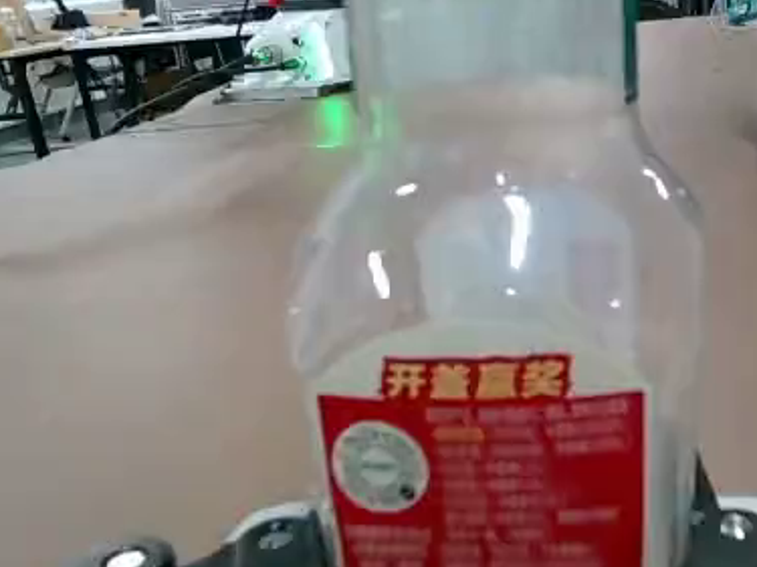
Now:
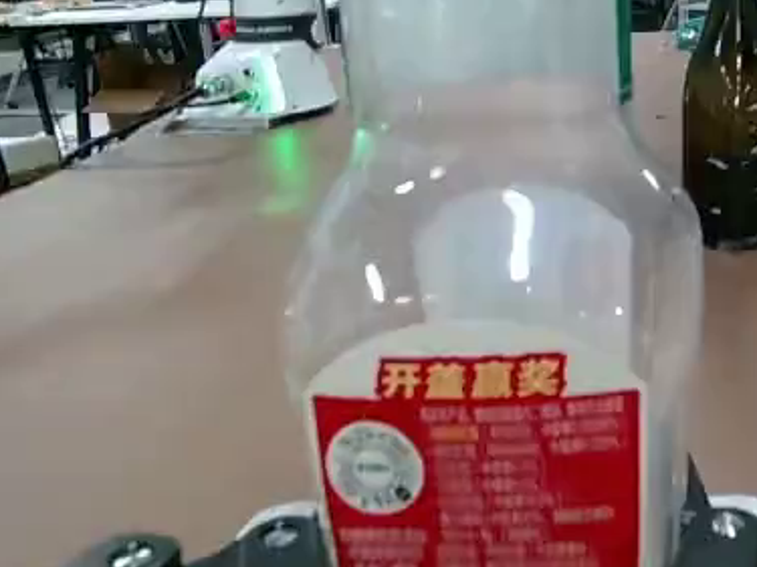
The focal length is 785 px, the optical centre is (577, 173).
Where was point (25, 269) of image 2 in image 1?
[76, 203]
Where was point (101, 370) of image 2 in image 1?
[155, 270]
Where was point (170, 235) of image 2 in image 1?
[223, 173]
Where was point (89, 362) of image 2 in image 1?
[142, 265]
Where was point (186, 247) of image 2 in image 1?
[240, 180]
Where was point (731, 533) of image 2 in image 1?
on the gripper
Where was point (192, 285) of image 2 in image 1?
[248, 206]
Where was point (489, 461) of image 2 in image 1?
moved
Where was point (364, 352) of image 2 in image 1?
moved
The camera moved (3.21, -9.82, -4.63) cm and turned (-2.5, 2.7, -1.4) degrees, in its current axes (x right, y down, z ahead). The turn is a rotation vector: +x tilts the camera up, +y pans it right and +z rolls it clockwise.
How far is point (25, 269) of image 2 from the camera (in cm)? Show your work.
Match in image 1: (76, 203)
Lens distortion: small
Corrected for the turn = (76, 203) rotated by (2.5, -2.7, 1.4) degrees = (22, 156)
Parallax in y = 156 - 269 = -113 px
Pixels from centre = 156 - 173 = -17 px
Depth = (focal length * move down - pixels from centre * move ahead) / parallax = (785 * (-9.82) - (-17) * (-4.63)) / (-113) = (-7708.7 - 78.71) / (-113) = -7787.41 / (-113) = 68.9 cm
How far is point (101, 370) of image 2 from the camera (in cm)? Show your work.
Match in image 1: (155, 270)
Lens distortion: small
Corrected for the turn = (155, 270) rotated by (2.5, -2.7, 1.4) degrees = (106, 227)
Parallax in y = 227 - 370 = -143 px
Pixels from centre = 227 - 173 = 54 px
Depth = (focal length * move down - pixels from centre * move ahead) / parallax = (785 * (-9.82) - 54 * (-4.63)) / (-143) = (-7708.7 - (-250.02)) / (-143) = -7458.68 / (-143) = 52.2 cm
